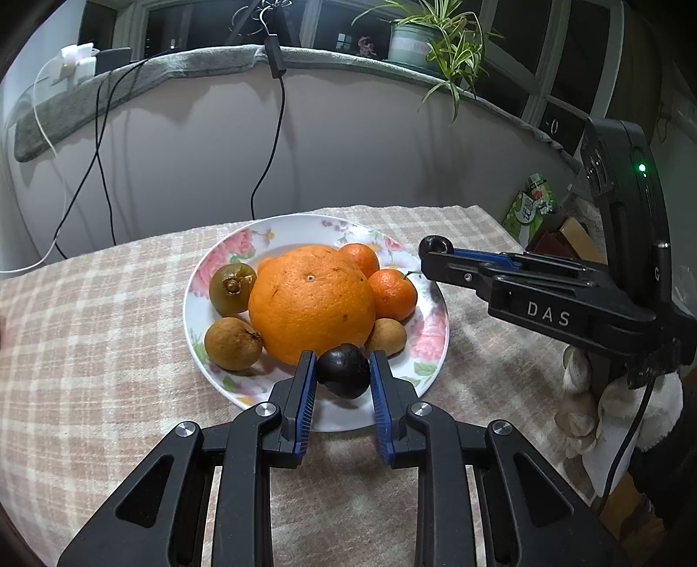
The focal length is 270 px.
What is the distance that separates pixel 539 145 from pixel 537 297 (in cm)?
75.7

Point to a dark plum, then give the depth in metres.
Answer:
(344, 371), 0.109 metres

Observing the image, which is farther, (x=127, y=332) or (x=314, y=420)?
(x=127, y=332)

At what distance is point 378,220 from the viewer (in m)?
0.306

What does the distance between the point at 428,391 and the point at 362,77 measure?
0.414 m

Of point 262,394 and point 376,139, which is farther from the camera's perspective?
point 376,139

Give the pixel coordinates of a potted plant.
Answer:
(414,39)

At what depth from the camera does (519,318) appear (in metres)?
0.093

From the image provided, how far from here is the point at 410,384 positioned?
0.311 ft

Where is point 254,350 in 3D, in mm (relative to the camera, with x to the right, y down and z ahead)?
(-45, 30, 127)

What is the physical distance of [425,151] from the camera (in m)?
0.453

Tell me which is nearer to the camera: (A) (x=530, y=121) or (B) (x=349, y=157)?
(B) (x=349, y=157)

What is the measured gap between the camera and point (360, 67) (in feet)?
0.955

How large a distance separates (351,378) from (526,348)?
0.195m

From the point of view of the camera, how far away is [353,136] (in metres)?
0.387

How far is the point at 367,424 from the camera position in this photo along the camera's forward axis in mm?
117

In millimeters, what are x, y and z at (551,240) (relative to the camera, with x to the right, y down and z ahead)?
(592, -140, 584)

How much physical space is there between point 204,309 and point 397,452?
0.456ft

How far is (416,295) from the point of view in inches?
6.93

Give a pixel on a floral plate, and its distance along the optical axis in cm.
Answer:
(279, 233), 21.6 cm
